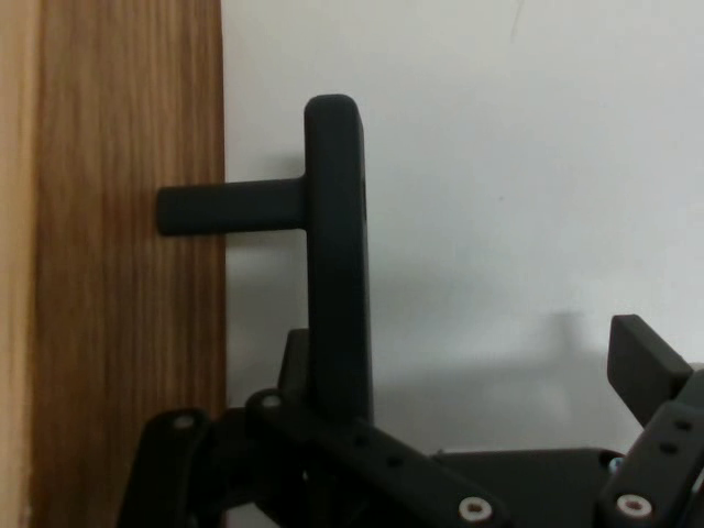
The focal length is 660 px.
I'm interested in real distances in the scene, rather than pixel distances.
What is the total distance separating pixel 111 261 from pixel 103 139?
0.03m

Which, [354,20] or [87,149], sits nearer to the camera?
[87,149]

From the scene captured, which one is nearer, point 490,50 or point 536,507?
point 536,507

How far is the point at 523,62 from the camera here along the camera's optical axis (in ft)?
0.76

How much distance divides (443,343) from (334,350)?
0.07m

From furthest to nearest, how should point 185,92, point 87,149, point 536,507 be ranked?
point 185,92 > point 87,149 > point 536,507

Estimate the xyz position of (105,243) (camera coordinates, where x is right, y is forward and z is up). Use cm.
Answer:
(-5.8, 15.6, 0.5)

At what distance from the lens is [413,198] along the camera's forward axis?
23.3 cm

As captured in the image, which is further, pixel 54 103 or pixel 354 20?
pixel 354 20

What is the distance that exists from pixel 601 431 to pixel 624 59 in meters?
0.12

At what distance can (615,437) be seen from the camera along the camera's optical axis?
210 millimetres

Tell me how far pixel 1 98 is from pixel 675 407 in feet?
0.46

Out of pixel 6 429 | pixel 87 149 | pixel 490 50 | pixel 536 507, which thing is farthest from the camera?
pixel 490 50

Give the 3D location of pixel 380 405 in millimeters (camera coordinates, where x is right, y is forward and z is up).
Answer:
(9, 226, -48)

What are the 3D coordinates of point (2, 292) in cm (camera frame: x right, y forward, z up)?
(-6.6, 12.7, -0.5)

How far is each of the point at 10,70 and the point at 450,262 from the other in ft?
0.47

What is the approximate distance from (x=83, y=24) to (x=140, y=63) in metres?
0.03

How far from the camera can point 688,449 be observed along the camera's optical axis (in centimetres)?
10.5

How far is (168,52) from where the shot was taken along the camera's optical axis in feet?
0.66

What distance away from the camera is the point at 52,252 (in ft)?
0.45

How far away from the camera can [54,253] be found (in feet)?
0.45

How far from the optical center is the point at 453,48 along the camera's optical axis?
0.24m

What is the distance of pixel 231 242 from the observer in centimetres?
24.3
